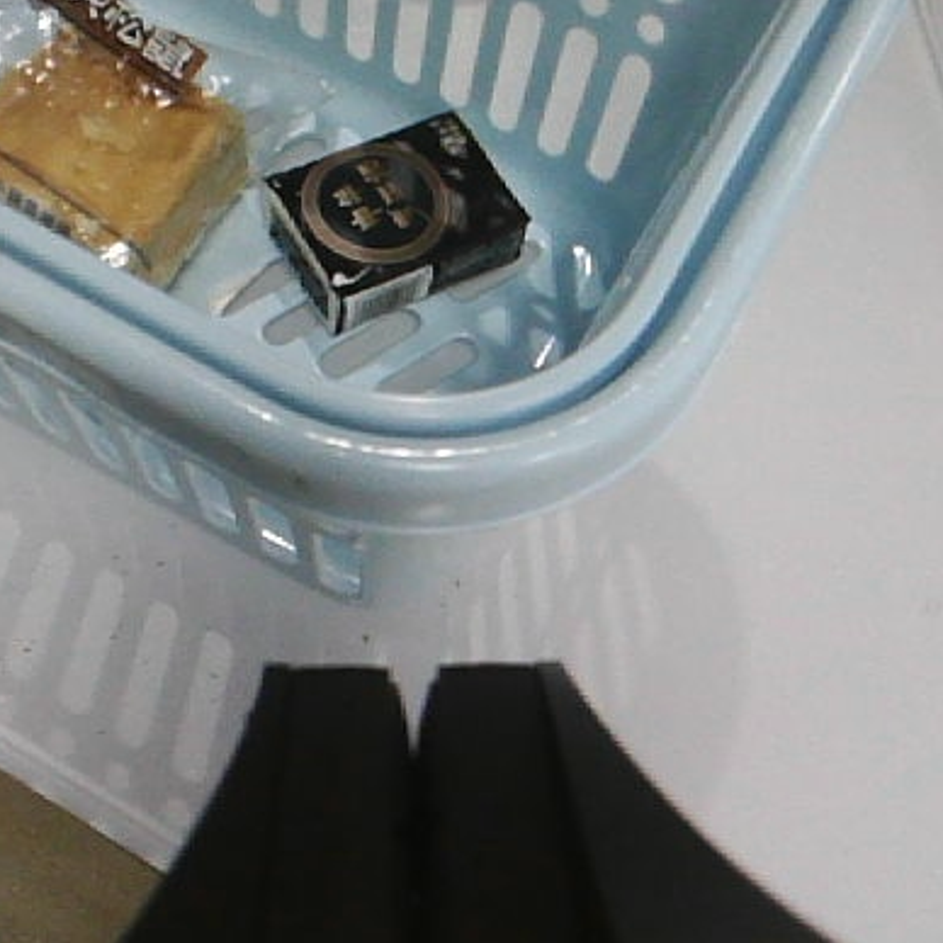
the black tissue pack grasp width ... 7.8 cm
distance from the black tissue pack at (397, 219) to the wrapped golden-brown bread at (98, 134) ... 9.9 cm
